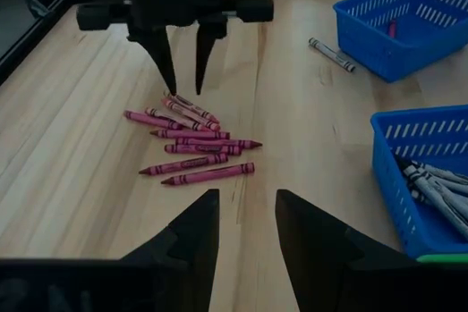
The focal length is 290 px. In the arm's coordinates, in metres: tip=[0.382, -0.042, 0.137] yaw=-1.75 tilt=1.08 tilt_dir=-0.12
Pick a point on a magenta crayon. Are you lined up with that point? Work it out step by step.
Magenta crayon: pixel (244, 168)
Going straight down, the gripper lands at: (259, 304)
Gap right in the picture ~ -0.004 m
Gap up in the picture ~ 0.117 m
Picture right, in the arm's axes = (cos(yaw), sin(yaw)) = (cos(-1.75), sin(-1.75)) = (-0.178, -0.984)
Picture up, in the arm's axes = (-sin(yaw), cos(yaw)) = (0.984, -0.178)
Move = gap right * picture right + gap up * picture up = -0.004 * (-0.178, -0.984) + 0.117 * (0.984, -0.178) = (0.116, -0.017) m
New position = tip + move = (0.382, -0.042) + (0.116, -0.017) = (0.498, -0.059) m
Distance to move = sqrt(0.116**2 + (-0.017)**2) = 0.117 m
Lined up (within 0.02 m)? 0.117 >= 0.02, so no
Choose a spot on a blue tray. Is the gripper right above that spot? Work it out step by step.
Blue tray: pixel (451, 137)
Going straight down, the gripper lands at: (259, 304)
Gap right in the picture ~ 0.173 m
Gap up in the picture ~ 0.114 m
Picture right, in the arm's axes = (cos(yaw), sin(yaw)) = (cos(-1.75), sin(-1.75)) = (-0.178, -0.984)
Picture up, in the arm's axes = (-sin(yaw), cos(yaw)) = (0.984, -0.178)
Move = gap right * picture right + gap up * picture up = 0.173 * (-0.178, -0.984) + 0.114 * (0.984, -0.178) = (0.081, -0.191) m
New position = tip + move = (0.382, -0.042) + (0.081, -0.191) = (0.463, -0.233) m
Distance to move = sqrt(0.081**2 + (-0.191)**2) = 0.207 m
Lined up (within 0.02 m)? 0.207 >= 0.02, so no
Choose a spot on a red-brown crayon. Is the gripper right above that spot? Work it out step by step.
Red-brown crayon: pixel (215, 159)
Going straight down, the gripper lands at: (259, 304)
Gap right in the picture ~ -0.033 m
Gap up in the picture ~ 0.130 m
Picture right, in the arm's axes = (cos(yaw), sin(yaw)) = (cos(-1.75), sin(-1.75)) = (-0.178, -0.984)
Picture up, in the arm's axes = (-sin(yaw), cos(yaw)) = (0.984, -0.178)
Move = gap right * picture right + gap up * picture up = -0.033 * (-0.178, -0.984) + 0.130 * (0.984, -0.178) = (0.134, 0.009) m
New position = tip + move = (0.382, -0.042) + (0.134, 0.009) = (0.516, -0.033) m
Distance to move = sqrt(0.134**2 + 0.009**2) = 0.134 m
Lined up (within 0.02 m)? 0.134 >= 0.02, so no
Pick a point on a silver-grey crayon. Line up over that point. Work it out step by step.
Silver-grey crayon: pixel (413, 176)
Going straight down, the gripper lands at: (259, 304)
Gap right in the picture ~ 0.132 m
Gap up in the picture ~ 0.083 m
Picture right, in the arm's axes = (cos(yaw), sin(yaw)) = (cos(-1.75), sin(-1.75)) = (-0.178, -0.984)
Picture up, in the arm's axes = (-sin(yaw), cos(yaw)) = (0.984, -0.178)
Move = gap right * picture right + gap up * picture up = 0.132 * (-0.178, -0.984) + 0.083 * (0.984, -0.178) = (0.058, -0.145) m
New position = tip + move = (0.382, -0.042) + (0.058, -0.145) = (0.440, -0.187) m
Distance to move = sqrt(0.058**2 + (-0.145)**2) = 0.156 m
Lined up before the move (within 0.02 m)? 0.156 >= 0.02, so no
